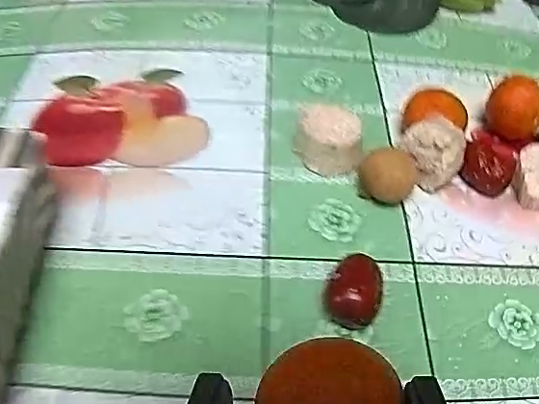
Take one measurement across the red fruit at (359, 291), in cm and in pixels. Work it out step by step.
True size ≈ 2.1 cm
Opposite edges: (322, 291), (383, 291)
Size in the image = 383 − 322 = 61 px
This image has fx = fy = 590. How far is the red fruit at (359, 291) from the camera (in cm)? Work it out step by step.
Distance from the camera = focal length × true size / size in the image = 590 × 2.1 / 61 = 20.3 cm
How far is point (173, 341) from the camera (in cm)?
20.1
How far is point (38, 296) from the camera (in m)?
0.205
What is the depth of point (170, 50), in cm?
31.1
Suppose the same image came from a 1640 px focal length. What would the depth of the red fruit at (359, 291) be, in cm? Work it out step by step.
Distance from the camera = focal length × true size / size in the image = 1640 × 2.1 / 61 = 56.5 cm
